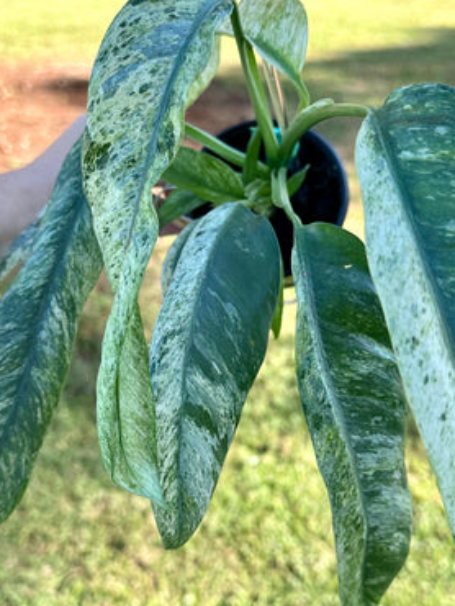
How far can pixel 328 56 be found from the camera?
6.68m

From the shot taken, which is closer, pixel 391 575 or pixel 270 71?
pixel 391 575

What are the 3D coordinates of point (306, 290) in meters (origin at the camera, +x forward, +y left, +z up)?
(0.67, -0.06, 0.01)

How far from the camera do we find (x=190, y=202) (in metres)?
0.97

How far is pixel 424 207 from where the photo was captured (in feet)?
1.84

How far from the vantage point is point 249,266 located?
0.72m

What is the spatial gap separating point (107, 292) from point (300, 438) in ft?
3.39

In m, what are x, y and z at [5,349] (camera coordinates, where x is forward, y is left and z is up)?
(0.79, 0.19, -0.04)

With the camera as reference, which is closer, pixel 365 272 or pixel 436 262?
pixel 436 262

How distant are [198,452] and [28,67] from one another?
19.3ft

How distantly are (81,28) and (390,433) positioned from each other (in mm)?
7735

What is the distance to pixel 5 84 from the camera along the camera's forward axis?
18.6ft

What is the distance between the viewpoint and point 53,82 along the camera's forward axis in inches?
225

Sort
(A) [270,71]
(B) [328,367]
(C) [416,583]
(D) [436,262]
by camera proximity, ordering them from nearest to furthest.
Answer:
(D) [436,262] → (B) [328,367] → (A) [270,71] → (C) [416,583]

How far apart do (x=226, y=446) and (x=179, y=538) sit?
0.09 metres

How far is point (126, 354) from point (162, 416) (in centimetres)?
11

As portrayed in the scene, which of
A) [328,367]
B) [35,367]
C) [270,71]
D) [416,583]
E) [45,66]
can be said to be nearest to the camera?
[328,367]

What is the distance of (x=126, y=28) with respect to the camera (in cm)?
66

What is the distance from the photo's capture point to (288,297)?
234 cm

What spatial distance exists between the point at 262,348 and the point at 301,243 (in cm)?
9

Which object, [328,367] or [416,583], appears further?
[416,583]

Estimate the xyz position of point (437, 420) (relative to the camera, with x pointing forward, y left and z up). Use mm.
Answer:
(486, -114, -63)

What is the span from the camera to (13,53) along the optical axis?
6.69m
